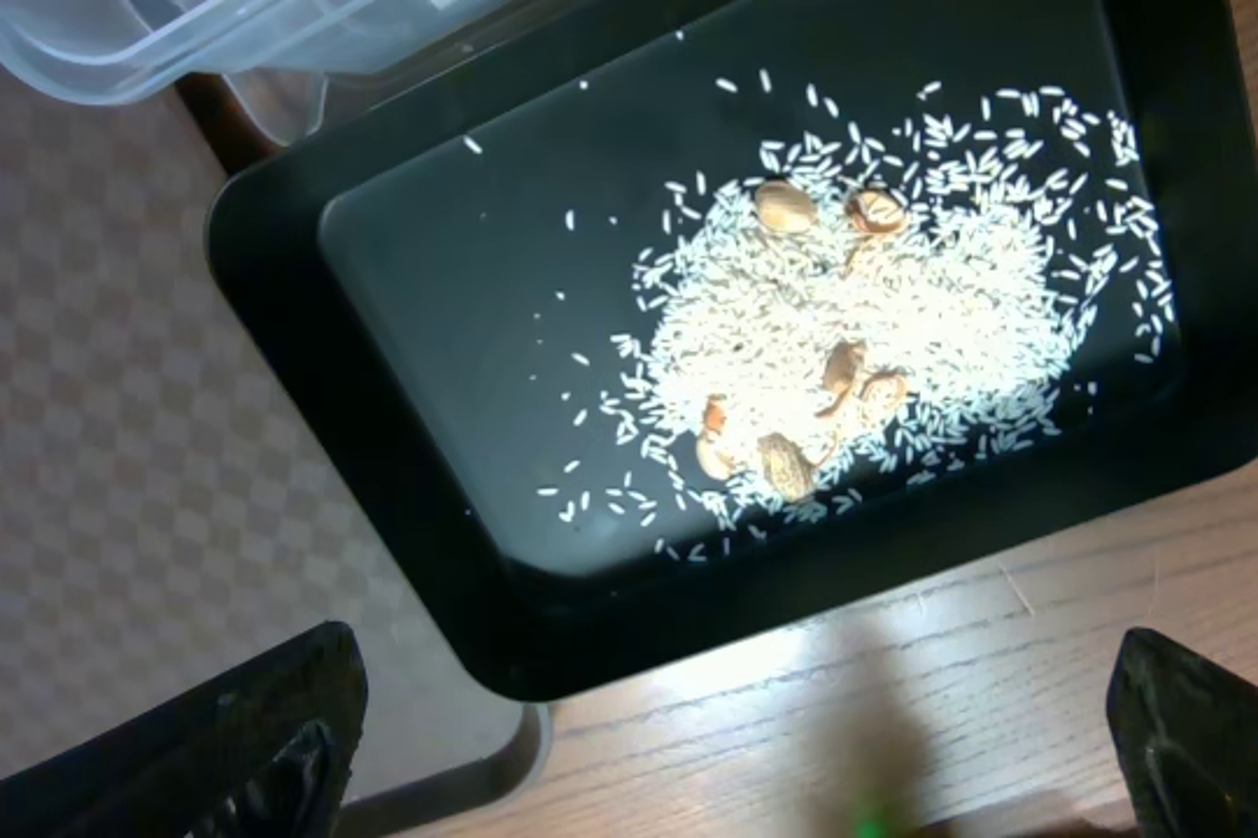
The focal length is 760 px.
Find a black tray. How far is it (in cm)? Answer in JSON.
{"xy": [390, 243], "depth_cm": 24.3}
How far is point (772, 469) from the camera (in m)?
0.25
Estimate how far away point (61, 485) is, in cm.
27.7
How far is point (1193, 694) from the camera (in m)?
0.08
